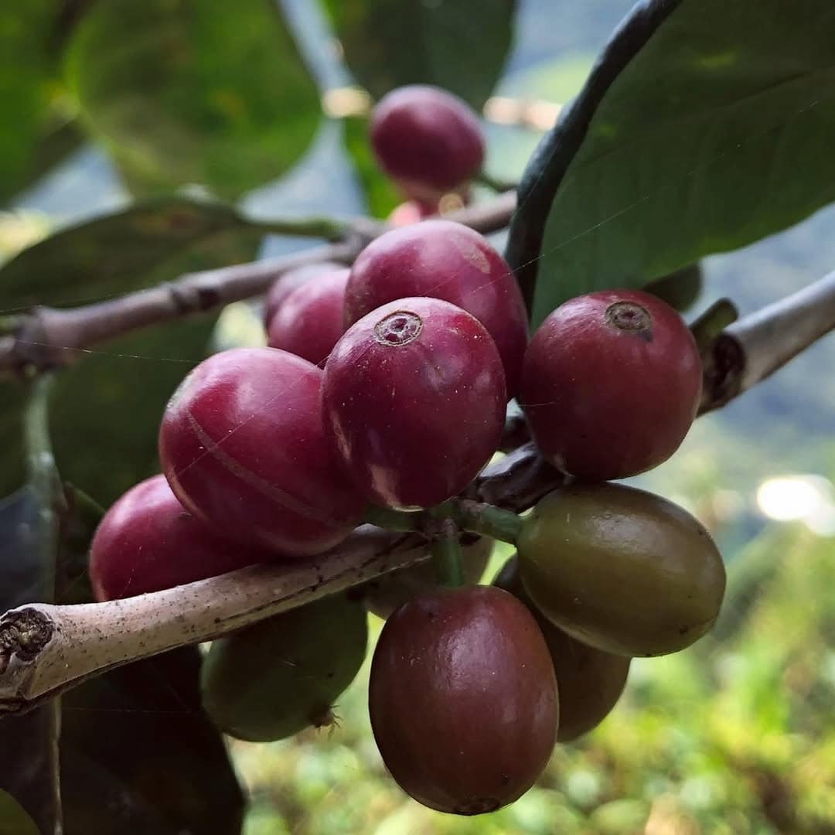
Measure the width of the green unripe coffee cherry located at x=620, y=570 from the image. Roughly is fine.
1 cm.

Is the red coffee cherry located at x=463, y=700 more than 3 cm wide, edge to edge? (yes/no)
No.

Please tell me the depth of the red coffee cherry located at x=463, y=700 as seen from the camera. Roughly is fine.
9 cm.

